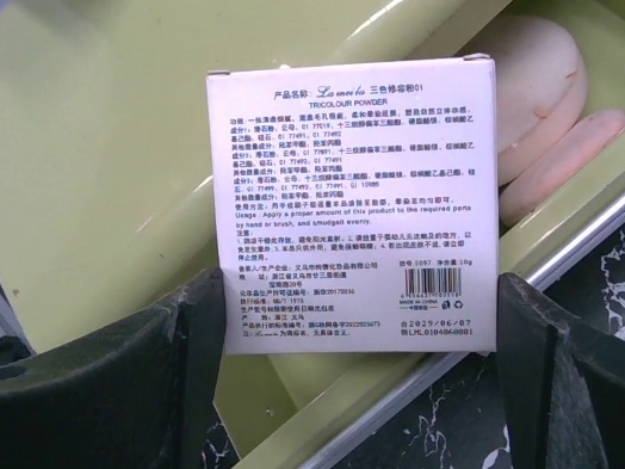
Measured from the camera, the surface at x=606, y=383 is 67mm away.
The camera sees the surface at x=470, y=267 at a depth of 133mm.
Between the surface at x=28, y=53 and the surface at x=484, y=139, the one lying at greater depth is the surface at x=28, y=53.
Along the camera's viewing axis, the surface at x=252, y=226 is 145mm out.
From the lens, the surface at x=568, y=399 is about 82mm away.
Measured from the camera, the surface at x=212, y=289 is 132mm away.
